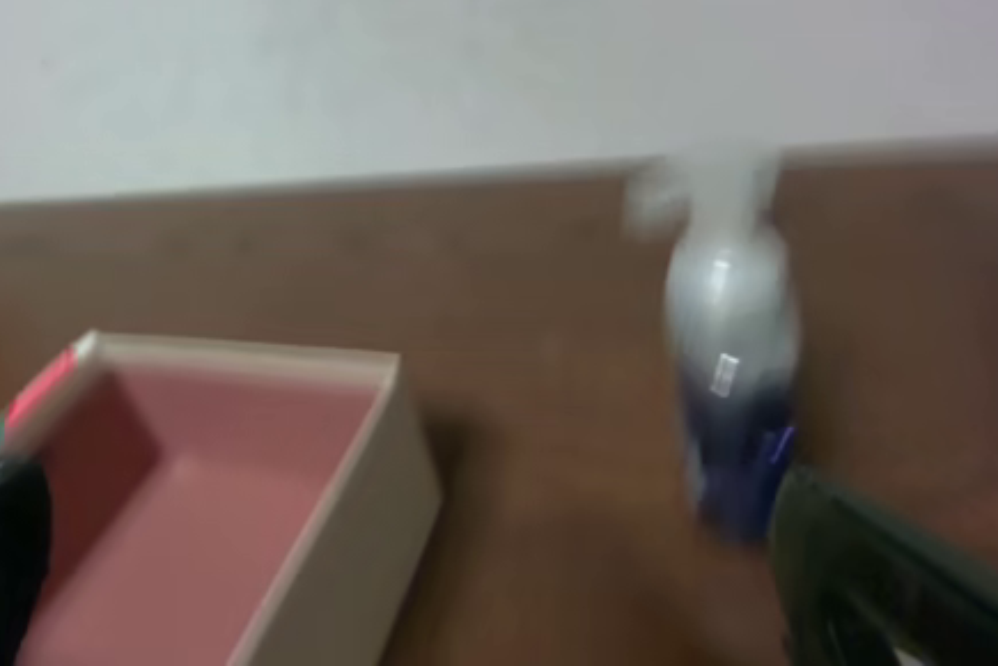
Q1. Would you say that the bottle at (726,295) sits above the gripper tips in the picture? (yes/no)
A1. yes

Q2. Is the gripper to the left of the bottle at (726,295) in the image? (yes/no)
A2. yes

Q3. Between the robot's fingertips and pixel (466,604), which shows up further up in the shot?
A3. the robot's fingertips

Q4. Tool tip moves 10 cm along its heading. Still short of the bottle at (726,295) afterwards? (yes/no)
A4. yes

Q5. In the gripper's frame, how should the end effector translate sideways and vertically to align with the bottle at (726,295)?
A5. right by 11.7 cm; down by 5.7 cm

